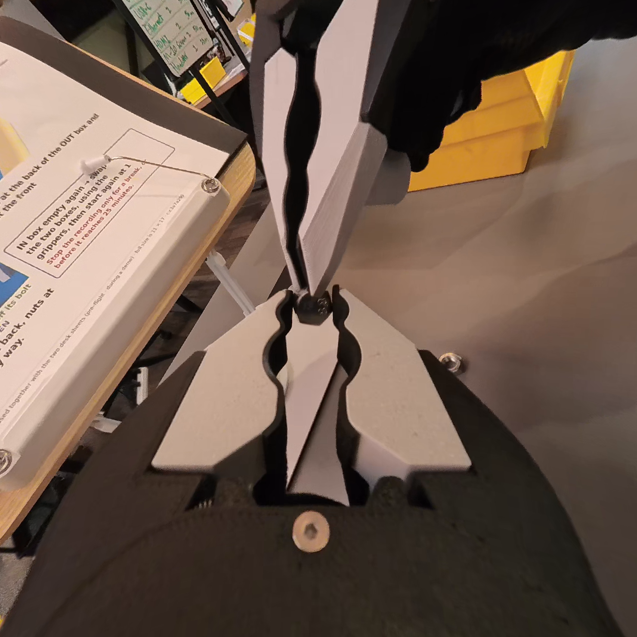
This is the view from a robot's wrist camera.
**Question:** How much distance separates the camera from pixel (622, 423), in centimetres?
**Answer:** 17.0 centimetres

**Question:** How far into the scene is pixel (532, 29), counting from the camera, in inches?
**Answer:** 4.9 inches

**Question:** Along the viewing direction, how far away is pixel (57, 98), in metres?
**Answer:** 0.225 metres

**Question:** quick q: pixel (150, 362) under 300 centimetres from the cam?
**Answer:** yes

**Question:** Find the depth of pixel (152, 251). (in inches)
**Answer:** 7.2 inches

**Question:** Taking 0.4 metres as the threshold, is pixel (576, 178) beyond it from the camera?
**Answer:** no

